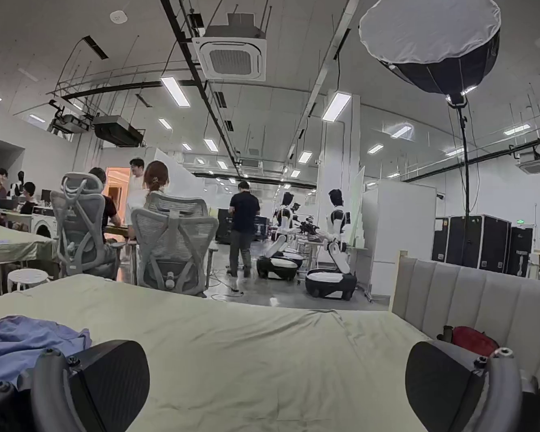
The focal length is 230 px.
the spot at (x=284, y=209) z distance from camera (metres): 3.98
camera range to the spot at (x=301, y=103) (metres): 6.90
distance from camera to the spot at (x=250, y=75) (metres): 3.29
